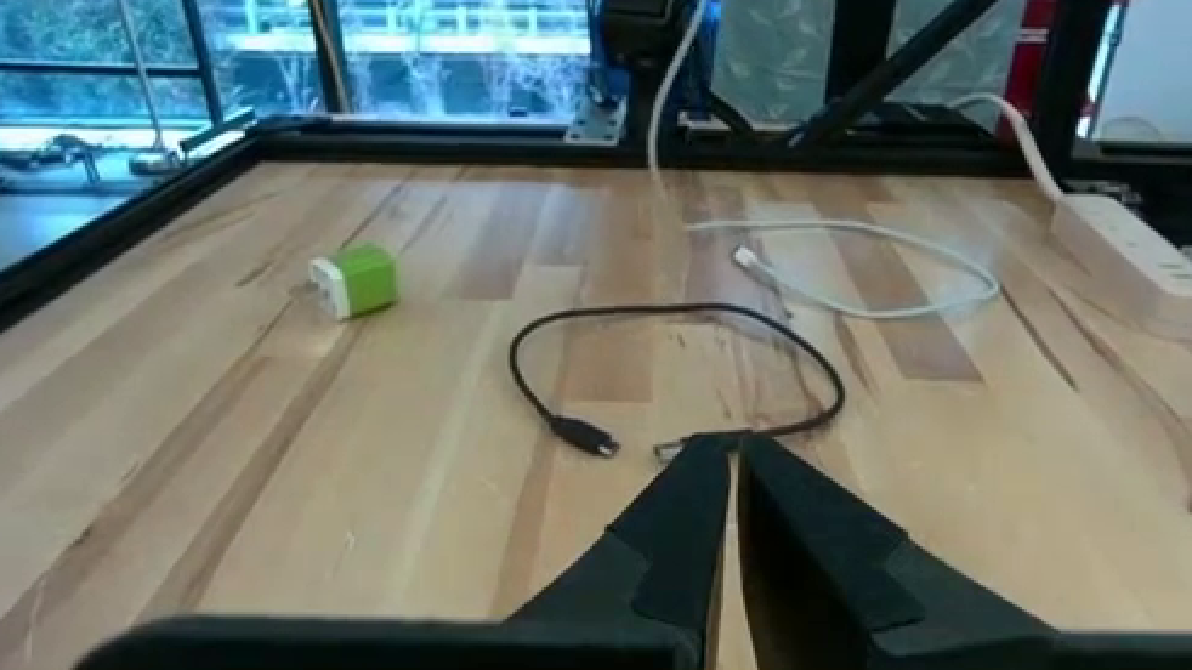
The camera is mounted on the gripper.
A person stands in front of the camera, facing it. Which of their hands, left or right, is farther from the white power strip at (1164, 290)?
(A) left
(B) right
B

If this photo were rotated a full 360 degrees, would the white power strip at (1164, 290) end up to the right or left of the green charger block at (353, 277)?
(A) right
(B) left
A

